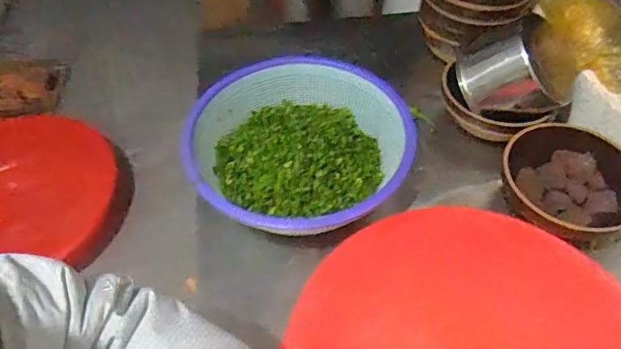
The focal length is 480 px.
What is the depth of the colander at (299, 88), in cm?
66.5
